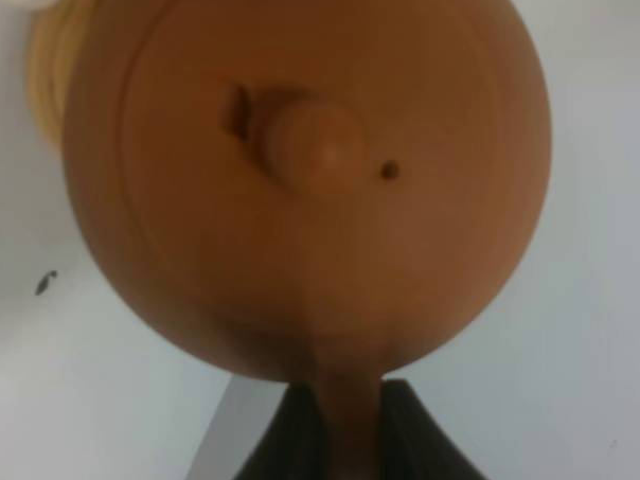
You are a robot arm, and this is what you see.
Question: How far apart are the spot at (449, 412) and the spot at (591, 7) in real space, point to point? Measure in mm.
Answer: approximately 243 millimeters

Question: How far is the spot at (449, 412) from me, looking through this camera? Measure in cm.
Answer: approximately 40.1 centimeters

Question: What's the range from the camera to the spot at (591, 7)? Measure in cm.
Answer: approximately 33.7 centimeters

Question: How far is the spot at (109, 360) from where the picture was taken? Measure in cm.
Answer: approximately 27.7 centimeters

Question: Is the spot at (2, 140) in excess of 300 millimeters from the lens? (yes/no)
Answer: no

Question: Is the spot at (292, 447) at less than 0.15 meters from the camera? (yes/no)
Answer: yes

